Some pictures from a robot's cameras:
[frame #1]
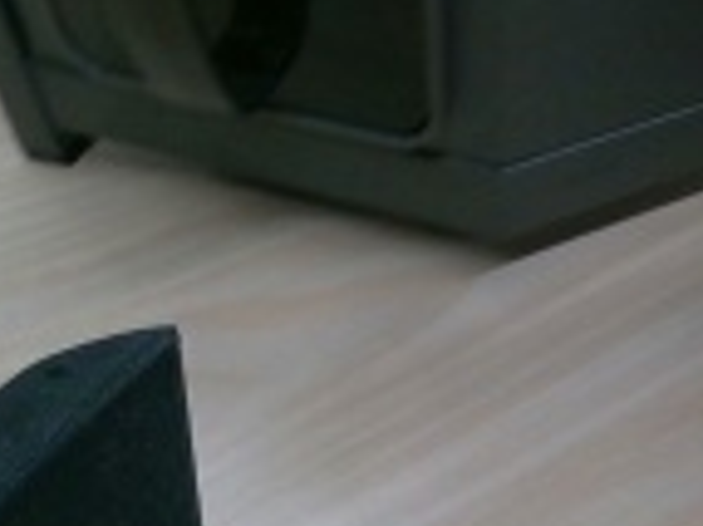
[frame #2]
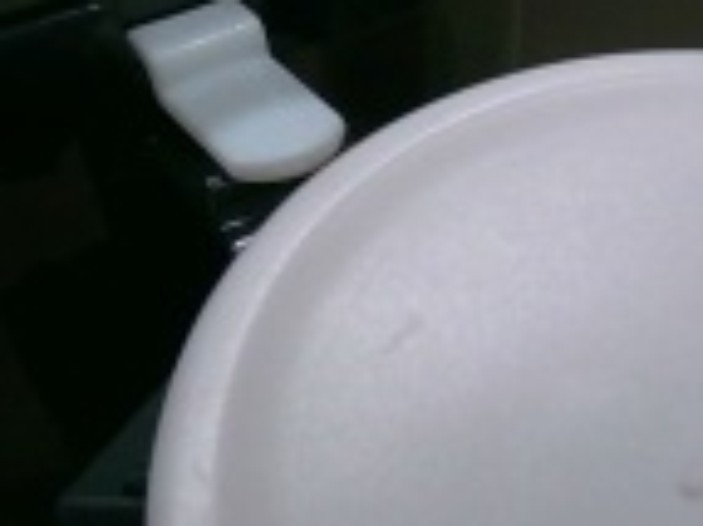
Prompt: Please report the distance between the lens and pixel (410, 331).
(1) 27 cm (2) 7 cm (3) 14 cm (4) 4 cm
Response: 2

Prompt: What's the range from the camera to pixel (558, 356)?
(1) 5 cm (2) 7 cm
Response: 2

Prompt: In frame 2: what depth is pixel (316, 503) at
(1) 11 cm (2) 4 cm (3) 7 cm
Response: 3

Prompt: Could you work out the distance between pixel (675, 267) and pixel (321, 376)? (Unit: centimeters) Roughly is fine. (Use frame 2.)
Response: 3 cm

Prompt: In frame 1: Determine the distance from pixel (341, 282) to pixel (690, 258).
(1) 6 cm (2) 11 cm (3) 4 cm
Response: 1

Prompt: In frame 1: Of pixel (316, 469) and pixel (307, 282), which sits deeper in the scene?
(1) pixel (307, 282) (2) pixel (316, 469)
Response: 1

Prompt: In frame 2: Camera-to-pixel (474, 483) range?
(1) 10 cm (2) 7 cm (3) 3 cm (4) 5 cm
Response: 2

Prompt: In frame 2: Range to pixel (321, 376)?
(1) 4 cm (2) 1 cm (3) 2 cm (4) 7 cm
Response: 4

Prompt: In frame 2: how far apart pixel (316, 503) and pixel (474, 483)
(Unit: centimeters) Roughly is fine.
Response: 1 cm

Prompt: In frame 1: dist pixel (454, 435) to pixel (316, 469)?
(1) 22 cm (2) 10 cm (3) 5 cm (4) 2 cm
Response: 4

